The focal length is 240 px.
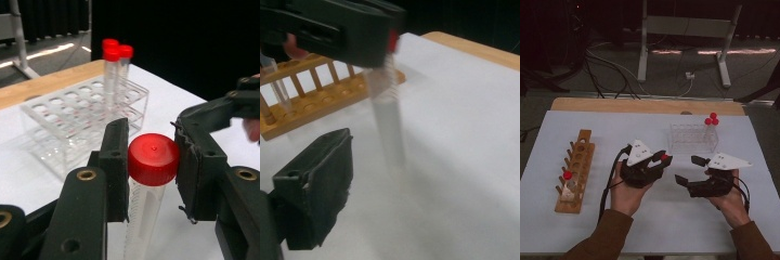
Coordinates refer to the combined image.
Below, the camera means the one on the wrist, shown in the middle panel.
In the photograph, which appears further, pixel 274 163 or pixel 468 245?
pixel 274 163

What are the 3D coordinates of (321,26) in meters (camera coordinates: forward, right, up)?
(0.092, -0.026, 0.039)

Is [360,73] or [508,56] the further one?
[508,56]

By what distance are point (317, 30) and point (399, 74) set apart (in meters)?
0.336

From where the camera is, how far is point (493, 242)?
0.191 metres

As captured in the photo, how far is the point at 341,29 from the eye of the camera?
92mm

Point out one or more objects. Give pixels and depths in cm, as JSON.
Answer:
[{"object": "tube", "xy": [388, 118], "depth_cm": 13.0}]

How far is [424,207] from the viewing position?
230mm

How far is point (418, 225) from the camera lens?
0.217 metres

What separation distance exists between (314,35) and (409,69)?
383 millimetres

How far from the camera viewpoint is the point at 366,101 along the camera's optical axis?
0.395 m

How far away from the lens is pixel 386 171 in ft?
0.898

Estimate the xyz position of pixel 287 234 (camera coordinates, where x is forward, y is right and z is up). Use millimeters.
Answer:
(73, -30, -31)

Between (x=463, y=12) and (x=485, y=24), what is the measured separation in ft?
0.544

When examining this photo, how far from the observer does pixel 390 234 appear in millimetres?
216

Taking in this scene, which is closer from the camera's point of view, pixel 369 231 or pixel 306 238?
pixel 306 238

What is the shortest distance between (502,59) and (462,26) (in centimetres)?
117.1

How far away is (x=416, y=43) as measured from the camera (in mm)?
558
